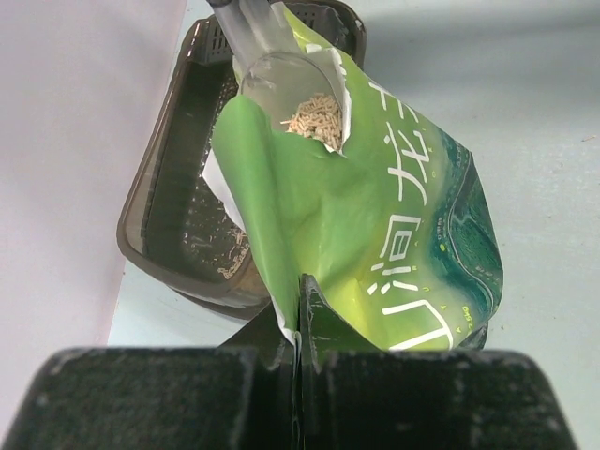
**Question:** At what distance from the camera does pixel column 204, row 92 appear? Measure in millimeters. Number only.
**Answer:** 498

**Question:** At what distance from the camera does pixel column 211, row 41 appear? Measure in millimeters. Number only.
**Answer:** 451

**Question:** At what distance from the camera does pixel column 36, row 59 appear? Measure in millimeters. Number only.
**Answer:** 469

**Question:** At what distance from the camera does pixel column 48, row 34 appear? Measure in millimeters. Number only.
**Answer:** 475

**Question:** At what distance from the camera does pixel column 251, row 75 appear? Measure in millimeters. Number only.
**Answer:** 183

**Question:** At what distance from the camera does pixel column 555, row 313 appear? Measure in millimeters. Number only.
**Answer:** 301

